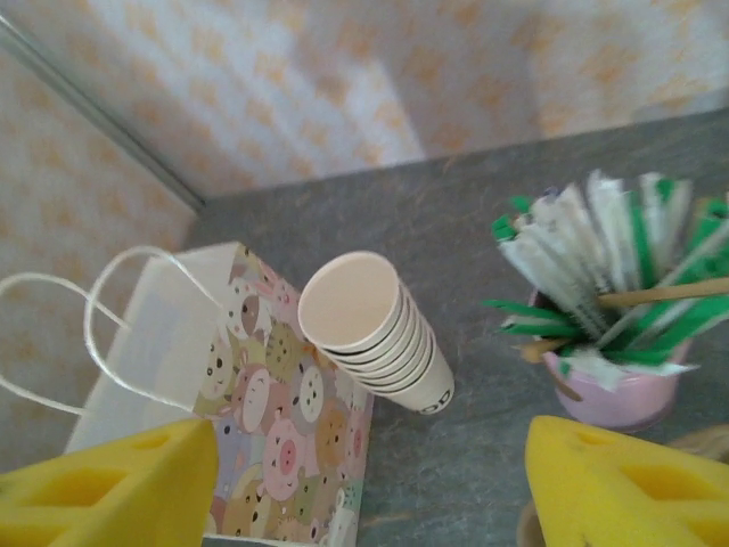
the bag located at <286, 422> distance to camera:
38 cm
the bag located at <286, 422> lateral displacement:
left by 7 cm
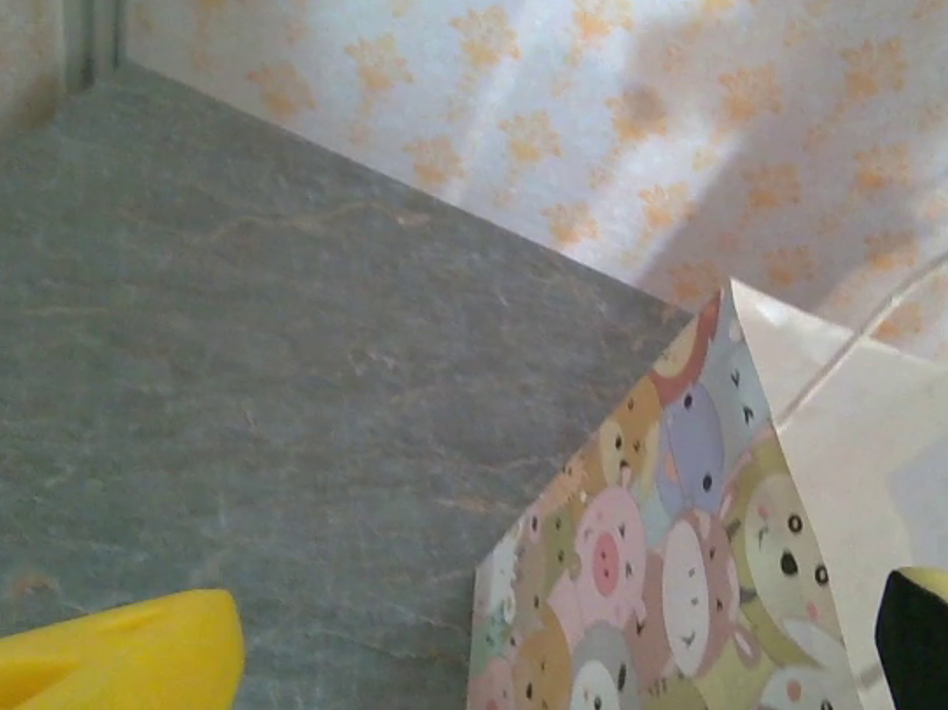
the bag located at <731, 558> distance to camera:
22 cm
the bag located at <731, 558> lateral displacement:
right by 6 cm
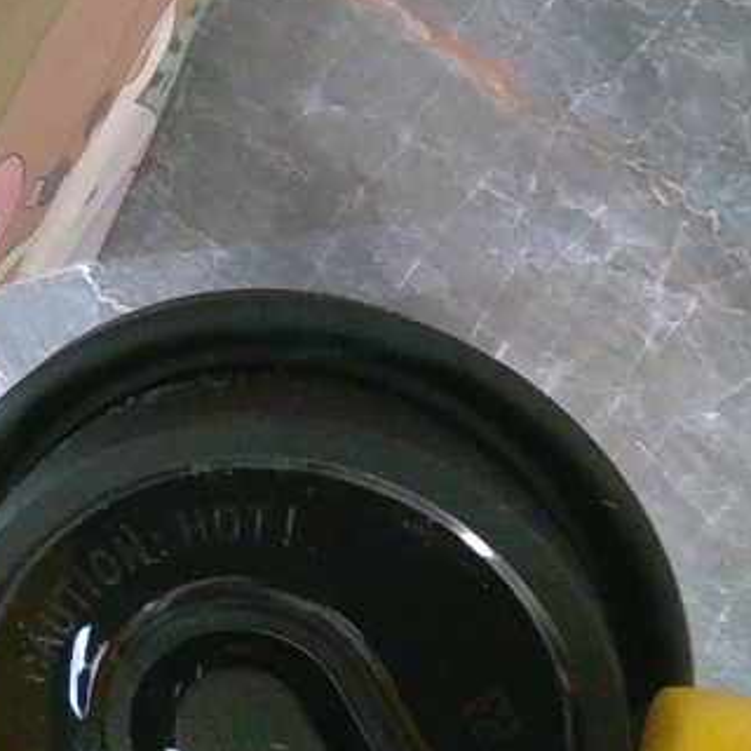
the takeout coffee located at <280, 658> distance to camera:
9 cm
